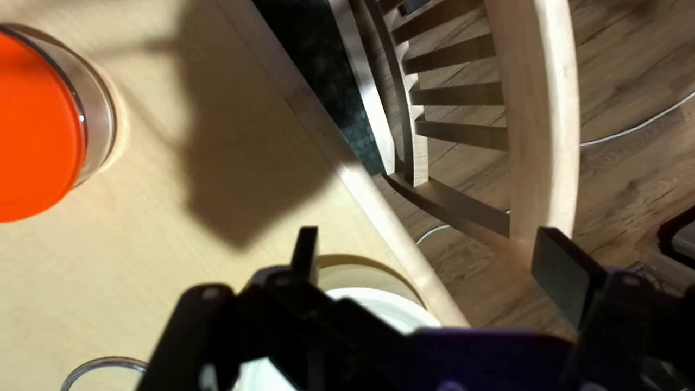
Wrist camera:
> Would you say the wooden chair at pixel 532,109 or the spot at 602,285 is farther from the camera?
the wooden chair at pixel 532,109
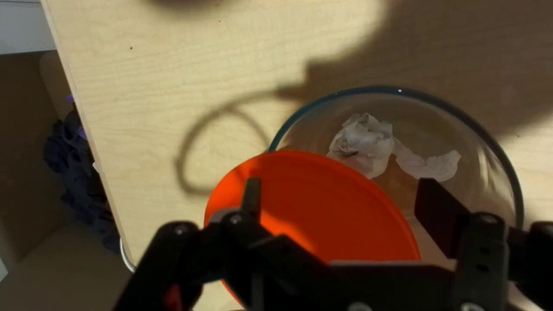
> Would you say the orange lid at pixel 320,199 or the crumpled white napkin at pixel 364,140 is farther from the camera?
the crumpled white napkin
